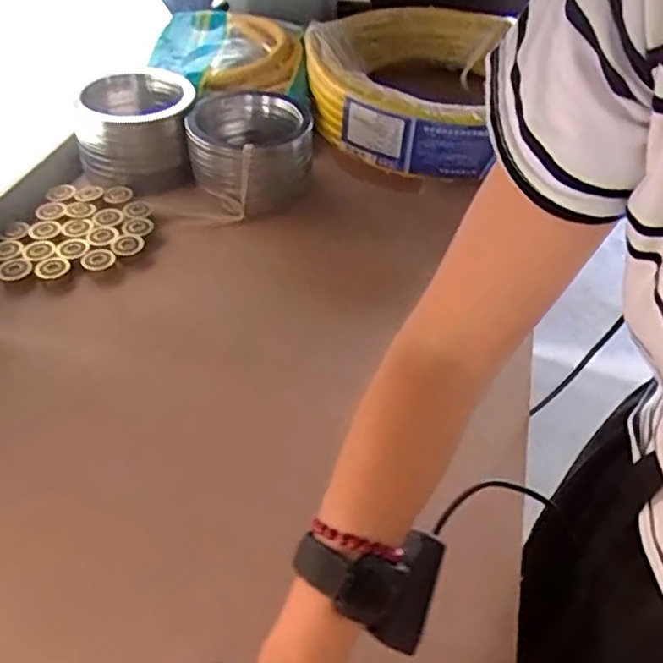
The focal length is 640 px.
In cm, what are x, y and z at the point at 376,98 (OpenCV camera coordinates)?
(5.7, -29.5, 81.4)

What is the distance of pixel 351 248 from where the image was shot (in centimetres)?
81.3

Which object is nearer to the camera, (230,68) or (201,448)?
(201,448)

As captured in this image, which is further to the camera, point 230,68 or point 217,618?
point 230,68

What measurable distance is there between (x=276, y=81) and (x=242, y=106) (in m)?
0.12

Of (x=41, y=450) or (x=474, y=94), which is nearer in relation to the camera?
(x=41, y=450)

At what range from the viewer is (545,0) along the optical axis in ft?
0.91

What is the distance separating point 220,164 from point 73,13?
0.22m

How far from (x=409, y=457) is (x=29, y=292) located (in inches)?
18.67

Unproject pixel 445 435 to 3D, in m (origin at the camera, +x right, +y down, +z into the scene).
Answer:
(0.065, 0.059, 0.365)

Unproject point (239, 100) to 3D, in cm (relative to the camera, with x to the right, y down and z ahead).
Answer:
(-11.3, -28.5, 79.4)

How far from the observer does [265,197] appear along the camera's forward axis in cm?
75.3

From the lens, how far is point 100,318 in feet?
2.13

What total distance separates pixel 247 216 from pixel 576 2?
55.4 cm

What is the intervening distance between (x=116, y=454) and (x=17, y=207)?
0.996 ft

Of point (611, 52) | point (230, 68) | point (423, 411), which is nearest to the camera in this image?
point (611, 52)

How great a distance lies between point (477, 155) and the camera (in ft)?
2.73

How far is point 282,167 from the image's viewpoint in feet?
2.45

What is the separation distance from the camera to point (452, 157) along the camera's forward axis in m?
0.83

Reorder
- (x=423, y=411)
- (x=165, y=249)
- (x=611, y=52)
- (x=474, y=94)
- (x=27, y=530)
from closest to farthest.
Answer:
1. (x=611, y=52)
2. (x=423, y=411)
3. (x=27, y=530)
4. (x=165, y=249)
5. (x=474, y=94)

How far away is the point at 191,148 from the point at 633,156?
606 mm

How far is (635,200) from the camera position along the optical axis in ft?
0.86

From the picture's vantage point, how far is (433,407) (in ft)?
1.17
